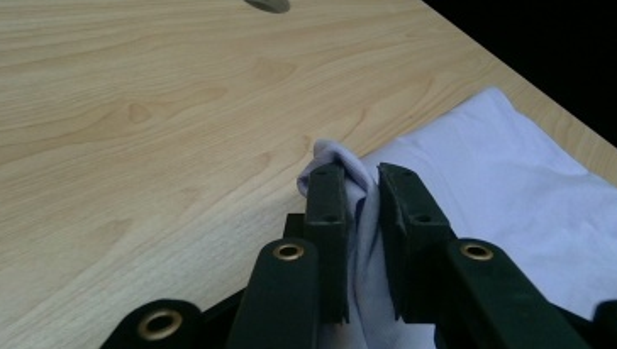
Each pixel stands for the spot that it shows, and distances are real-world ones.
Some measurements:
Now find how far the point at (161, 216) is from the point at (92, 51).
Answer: It's about 12.2cm.
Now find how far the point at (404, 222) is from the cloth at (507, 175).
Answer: It's about 24.3cm.
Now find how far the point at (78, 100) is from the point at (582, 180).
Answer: It's about 36.7cm.
